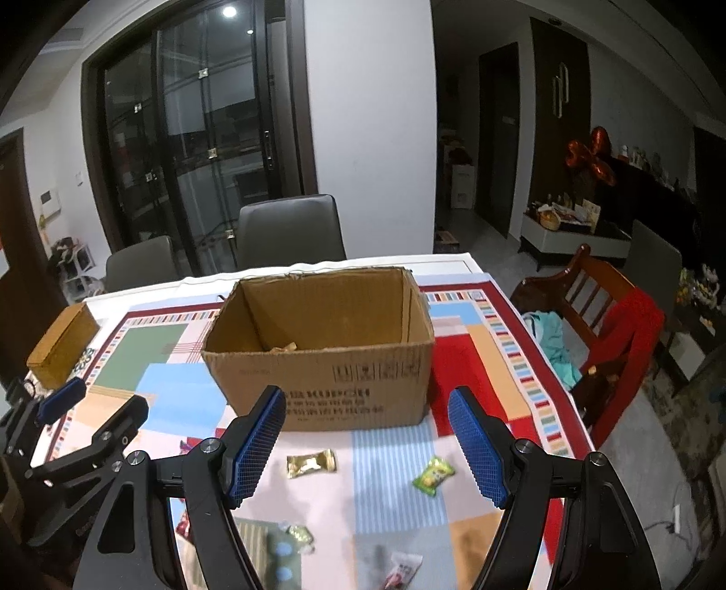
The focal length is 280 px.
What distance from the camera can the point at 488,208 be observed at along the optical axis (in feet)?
9.729

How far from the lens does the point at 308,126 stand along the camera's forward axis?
1.099 m

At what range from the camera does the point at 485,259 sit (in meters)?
2.217

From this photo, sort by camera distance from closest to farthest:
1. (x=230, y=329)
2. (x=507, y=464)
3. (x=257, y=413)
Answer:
(x=507, y=464), (x=257, y=413), (x=230, y=329)

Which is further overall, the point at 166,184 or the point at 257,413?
the point at 166,184

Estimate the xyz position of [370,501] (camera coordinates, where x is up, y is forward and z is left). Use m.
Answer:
(-0.211, 0.262, -0.004)

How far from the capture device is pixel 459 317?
509 millimetres

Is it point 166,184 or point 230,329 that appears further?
point 166,184

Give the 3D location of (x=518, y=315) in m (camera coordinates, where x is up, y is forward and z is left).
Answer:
(-0.005, 0.497, -0.299)

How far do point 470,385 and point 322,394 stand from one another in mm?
225

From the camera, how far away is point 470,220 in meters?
3.017

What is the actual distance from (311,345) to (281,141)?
126.4 cm

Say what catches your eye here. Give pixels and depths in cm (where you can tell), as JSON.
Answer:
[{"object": "white-red packet", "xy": [402, 570]}, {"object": "open cardboard box", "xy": [327, 358], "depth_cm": 24.8}, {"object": "pale green candy", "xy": [300, 534], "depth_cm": 22.3}, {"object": "gold candy", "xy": [312, 463], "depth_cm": 29.6}]

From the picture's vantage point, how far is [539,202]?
2.032 meters

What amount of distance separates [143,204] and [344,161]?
4.636 ft

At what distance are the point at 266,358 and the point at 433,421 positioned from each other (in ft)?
0.740

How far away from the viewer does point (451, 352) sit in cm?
44.0

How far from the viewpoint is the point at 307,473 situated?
0.960 feet
